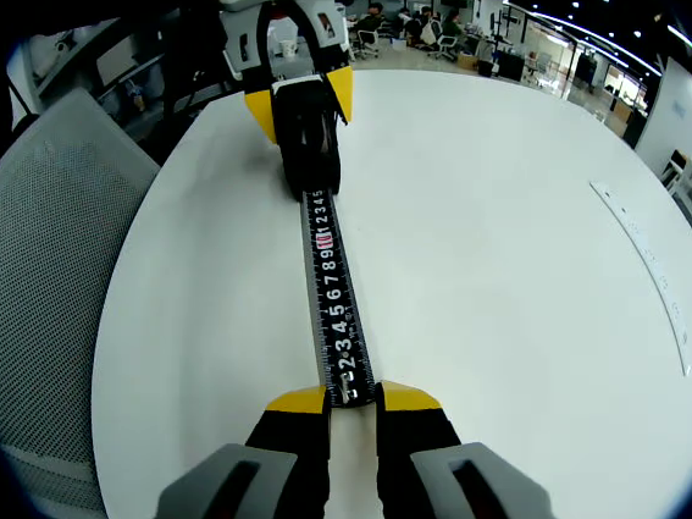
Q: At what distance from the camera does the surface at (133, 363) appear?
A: Approximately 129 millimeters.
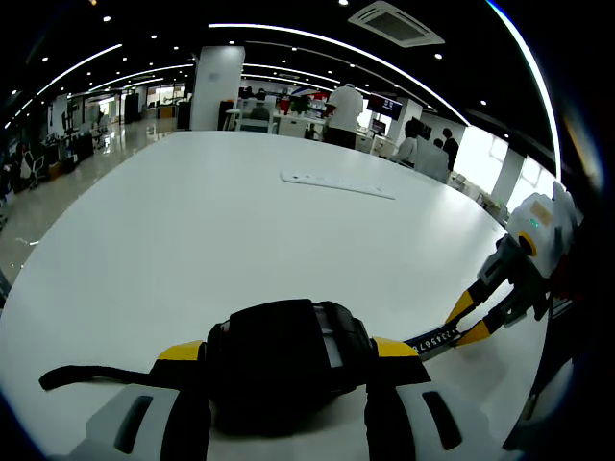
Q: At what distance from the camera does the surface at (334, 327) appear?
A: Approximately 76 millimeters.
